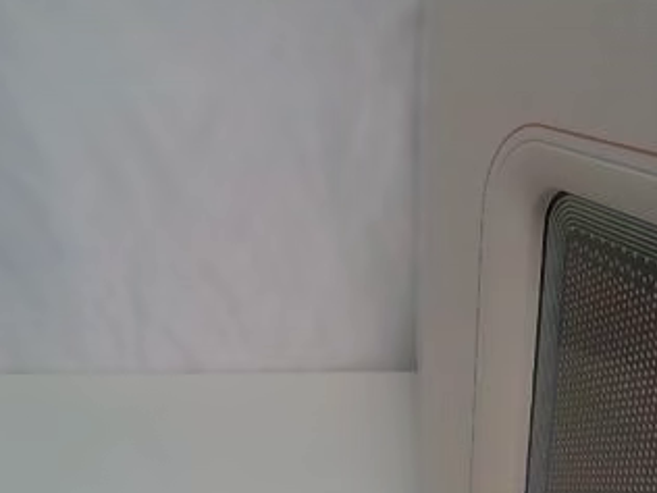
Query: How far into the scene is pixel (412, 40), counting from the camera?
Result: about 516 millimeters
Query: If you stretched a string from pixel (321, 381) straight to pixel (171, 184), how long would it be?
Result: about 161 millimeters
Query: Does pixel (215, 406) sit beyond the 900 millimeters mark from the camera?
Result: no
